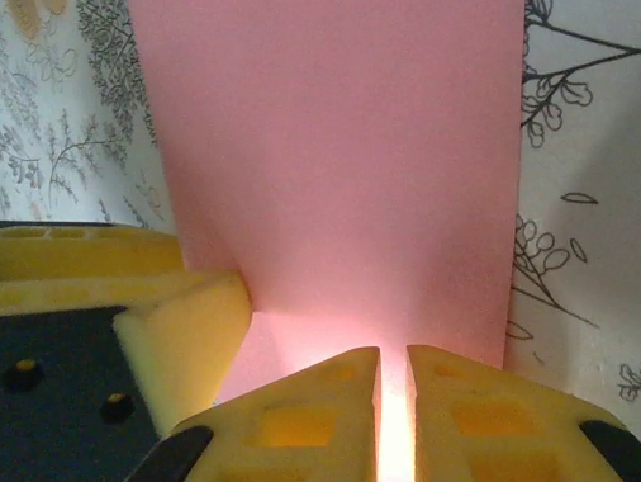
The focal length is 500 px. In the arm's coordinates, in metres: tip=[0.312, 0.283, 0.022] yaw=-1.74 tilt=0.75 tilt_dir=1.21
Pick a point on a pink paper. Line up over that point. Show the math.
Pink paper: pixel (328, 22)
Going straight down, the gripper lands at: (422, 348)
Error right in the picture ≈ -0.021 m
Error up in the picture ≈ 0.062 m
Picture right, in the arm's axes = (cos(yaw), sin(yaw)) = (cos(-1.74), sin(-1.74)) = (-0.168, -0.986)
Picture up, in the arm's axes = (-sin(yaw), cos(yaw)) = (0.986, -0.168)
Move = error right × picture right + error up × picture up = -0.021 × (-0.168, -0.986) + 0.062 × (0.986, -0.168) = (0.065, 0.010) m
Goal = tip + move = (0.312, 0.283) + (0.065, 0.010) = (0.377, 0.293) m
Length of the move = √(0.065² + 0.010²) = 0.066 m
Lined up before moving (within 0.02 m)? 0.066 ≥ 0.02, so no
